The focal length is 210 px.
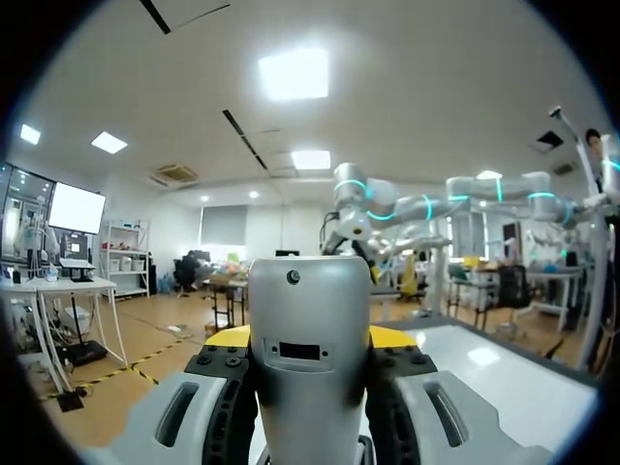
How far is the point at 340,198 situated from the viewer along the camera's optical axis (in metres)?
0.58

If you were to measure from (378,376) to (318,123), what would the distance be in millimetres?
2684

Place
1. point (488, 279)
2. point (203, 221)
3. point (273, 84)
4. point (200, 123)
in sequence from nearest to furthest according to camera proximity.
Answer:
point (273, 84), point (488, 279), point (200, 123), point (203, 221)

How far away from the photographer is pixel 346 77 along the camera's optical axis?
148.1 cm

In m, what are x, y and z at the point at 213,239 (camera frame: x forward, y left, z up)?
(4.909, 2.637, -0.005)

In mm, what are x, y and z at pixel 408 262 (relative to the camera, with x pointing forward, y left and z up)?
(4415, -2176, -523)

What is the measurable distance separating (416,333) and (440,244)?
1653 millimetres

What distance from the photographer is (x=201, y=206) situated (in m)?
5.10

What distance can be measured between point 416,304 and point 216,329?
360.2cm

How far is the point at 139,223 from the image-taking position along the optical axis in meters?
3.39

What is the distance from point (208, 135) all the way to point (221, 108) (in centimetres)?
63.3

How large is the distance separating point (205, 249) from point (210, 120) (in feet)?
12.17

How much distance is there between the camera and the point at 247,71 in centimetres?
134.2

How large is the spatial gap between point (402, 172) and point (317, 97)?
2.41m

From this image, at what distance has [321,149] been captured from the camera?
293.0 centimetres

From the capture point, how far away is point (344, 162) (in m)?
3.34

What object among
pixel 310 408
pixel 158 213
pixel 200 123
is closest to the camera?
pixel 310 408

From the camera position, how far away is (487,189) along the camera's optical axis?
0.58 metres

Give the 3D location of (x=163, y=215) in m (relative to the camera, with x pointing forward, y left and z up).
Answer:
(4.084, 3.775, 0.600)

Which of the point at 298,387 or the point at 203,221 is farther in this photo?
the point at 203,221

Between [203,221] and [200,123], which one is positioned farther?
[203,221]

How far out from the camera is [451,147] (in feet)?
7.91

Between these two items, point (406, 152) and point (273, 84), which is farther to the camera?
point (406, 152)
